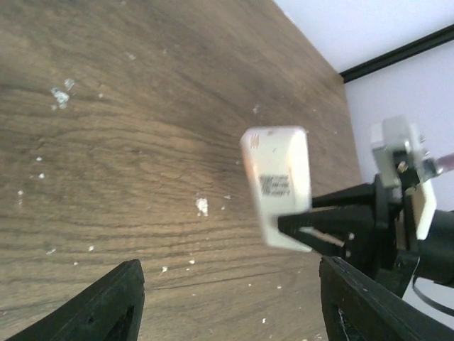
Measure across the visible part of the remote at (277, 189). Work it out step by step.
Actual span ≈ 5.3 cm
Endpoints: (251, 191), (310, 187)
Span in pixels = √((310 − 251)² + (191 − 187)²) = 59 px
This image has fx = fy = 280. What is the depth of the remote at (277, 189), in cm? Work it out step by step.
Distance = focal length × actual span ÷ span in pixels = 280 × 5.3 ÷ 59 = 25.2 cm
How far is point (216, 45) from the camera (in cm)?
38.4
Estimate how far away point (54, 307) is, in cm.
17.9
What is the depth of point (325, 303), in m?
0.088
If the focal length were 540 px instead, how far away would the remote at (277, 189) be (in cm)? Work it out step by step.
Distance = focal length × actual span ÷ span in pixels = 540 × 5.3 ÷ 59 = 48.5 cm
